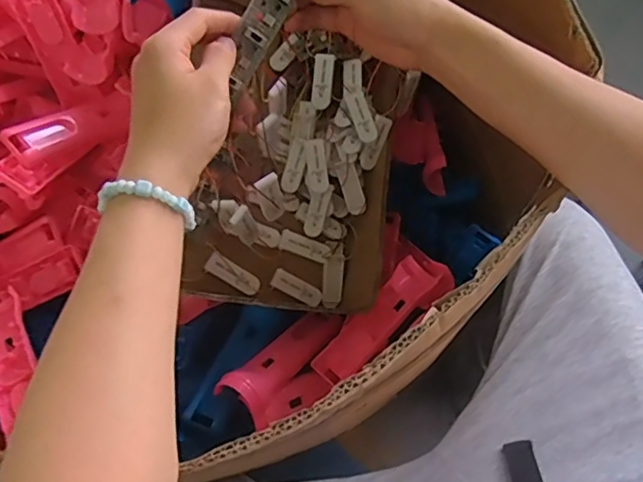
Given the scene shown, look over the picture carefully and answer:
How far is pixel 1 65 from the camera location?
67.4 cm

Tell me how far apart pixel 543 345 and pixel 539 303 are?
0.165 ft

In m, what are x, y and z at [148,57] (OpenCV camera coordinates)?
(-0.107, -0.114, 0.370)

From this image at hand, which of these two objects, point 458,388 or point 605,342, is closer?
point 605,342

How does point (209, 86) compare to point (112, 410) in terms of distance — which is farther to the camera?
point (209, 86)

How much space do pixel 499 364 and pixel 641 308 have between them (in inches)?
6.00

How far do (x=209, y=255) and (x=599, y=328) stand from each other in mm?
387

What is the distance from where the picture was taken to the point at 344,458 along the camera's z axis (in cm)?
107.7

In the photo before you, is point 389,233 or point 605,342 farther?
point 389,233

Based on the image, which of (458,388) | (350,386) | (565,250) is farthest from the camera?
(458,388)

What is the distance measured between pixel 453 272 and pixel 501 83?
10.63 inches

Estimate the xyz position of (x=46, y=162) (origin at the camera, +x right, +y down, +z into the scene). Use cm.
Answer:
(-27.6, -7.8, 60.7)

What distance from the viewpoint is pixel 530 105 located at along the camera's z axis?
38.2 centimetres

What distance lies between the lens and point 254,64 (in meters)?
0.43

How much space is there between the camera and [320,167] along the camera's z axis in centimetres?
61.3

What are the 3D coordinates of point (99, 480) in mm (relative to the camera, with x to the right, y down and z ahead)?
(-104, 113, 283)

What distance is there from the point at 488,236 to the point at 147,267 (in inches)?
15.76

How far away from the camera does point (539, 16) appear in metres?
0.47

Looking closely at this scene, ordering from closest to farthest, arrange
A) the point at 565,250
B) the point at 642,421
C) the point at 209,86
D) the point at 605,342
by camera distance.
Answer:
1. the point at 209,86
2. the point at 642,421
3. the point at 605,342
4. the point at 565,250

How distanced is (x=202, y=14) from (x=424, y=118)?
0.38 meters

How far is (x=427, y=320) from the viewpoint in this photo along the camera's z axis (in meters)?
0.35

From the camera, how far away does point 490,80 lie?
1.288 ft

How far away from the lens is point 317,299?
634 millimetres
